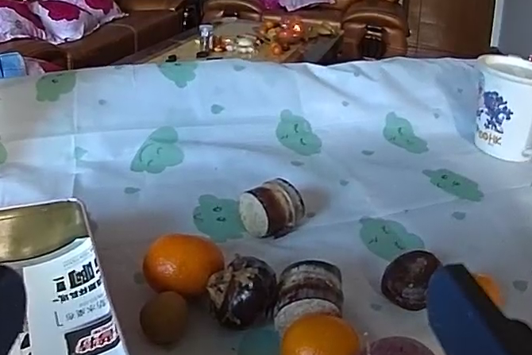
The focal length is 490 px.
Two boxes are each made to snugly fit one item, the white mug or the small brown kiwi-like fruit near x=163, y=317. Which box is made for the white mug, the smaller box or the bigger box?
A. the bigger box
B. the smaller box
A. the bigger box
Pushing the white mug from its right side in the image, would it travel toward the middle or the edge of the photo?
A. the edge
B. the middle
B. the middle
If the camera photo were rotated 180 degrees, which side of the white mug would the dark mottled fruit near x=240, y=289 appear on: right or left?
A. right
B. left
A. right
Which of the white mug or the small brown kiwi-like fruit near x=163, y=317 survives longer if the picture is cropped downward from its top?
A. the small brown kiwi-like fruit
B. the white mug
A. the small brown kiwi-like fruit
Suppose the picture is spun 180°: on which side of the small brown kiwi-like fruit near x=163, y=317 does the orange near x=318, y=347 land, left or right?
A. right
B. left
B. left
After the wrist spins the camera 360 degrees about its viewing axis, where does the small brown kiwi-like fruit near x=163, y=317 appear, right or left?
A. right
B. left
B. left
